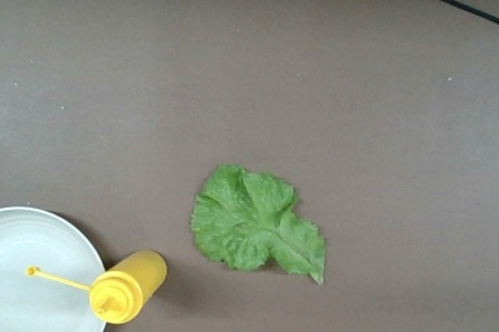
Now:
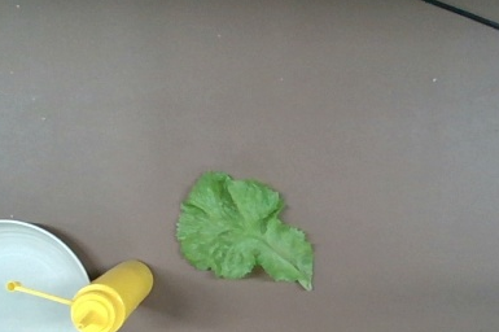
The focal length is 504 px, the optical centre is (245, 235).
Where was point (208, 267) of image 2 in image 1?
[221, 259]
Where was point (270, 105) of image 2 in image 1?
[286, 100]
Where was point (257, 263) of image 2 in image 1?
[270, 256]
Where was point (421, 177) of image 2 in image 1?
[434, 174]
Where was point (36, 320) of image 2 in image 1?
[51, 307]
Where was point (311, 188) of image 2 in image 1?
[325, 183]
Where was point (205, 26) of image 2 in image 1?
[224, 20]
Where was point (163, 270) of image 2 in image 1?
[177, 260]
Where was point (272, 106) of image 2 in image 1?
[289, 101]
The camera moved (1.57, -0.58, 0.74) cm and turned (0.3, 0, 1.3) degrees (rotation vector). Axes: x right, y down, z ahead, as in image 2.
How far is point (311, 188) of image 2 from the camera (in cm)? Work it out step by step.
In image 1: (325, 183)
Lens distortion: small
Without the rotation = (325, 183) rotated by (-0.3, 0, -1.3) degrees = (324, 184)
Shift in x = 324 − 311 = 13 px
Pixels from centre = 324 − 245 = 79 px
Depth = (focal length × move right − pixels from centre × move ahead) / shift = (504 × 1.57 − 79 × 0.74) / 13 = (791.28 − 58.46) / 13 = 732.82 / 13 = 56.4 cm
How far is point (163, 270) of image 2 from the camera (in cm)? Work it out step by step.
In image 1: (177, 260)
Lens distortion: small
Without the rotation = (177, 260) rotated by (-0.3, 0, -1.3) degrees = (178, 264)
Shift in x = 178 − 163 = 15 px
Pixels from centre = 178 − 245 = -67 px
Depth = (focal length × move right − pixels from centre × move ahead) / shift = (504 × 1.57 − (-67) × 0.74) / 15 = (791.28 − (-49.58)) / 15 = 840.86 / 15 = 56.1 cm
